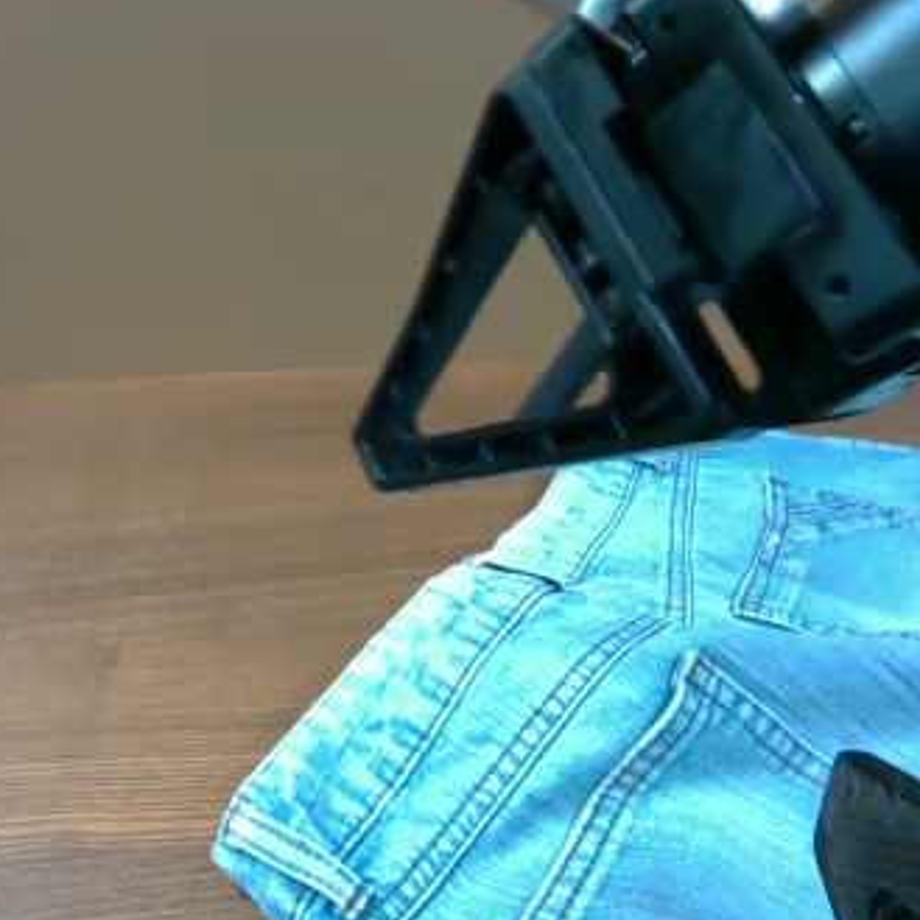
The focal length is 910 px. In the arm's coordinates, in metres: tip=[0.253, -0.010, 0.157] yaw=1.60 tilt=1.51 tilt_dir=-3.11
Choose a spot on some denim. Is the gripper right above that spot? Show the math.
Denim: at (781, 599)
Spot straight below the gripper: below the image
Gap right in the image ~ 0.164 m
Gap up in the image ~ 0.243 m
Image right, in the arm's axes = (cos(yaw), sin(yaw)) = (cos(1.60), sin(1.60)) = (-0.029, 1.000)
Image up, in the arm's axes = (-sin(yaw), cos(yaw)) = (-1.000, -0.029)
Move = gap right * image right + gap up * image up = 0.164 * (-0.029, 1.000) + 0.243 * (-1.000, -0.029) = (-0.248, 0.157) m
Goal = tip + move = (0.253, -0.010) + (-0.248, 0.157) = (0.005, 0.147) m
Distance to move = sqrt((-0.248)**2 + 0.157**2) = 0.294 m
Lined up (within 0.02 m)? 0.294 >= 0.02, so no
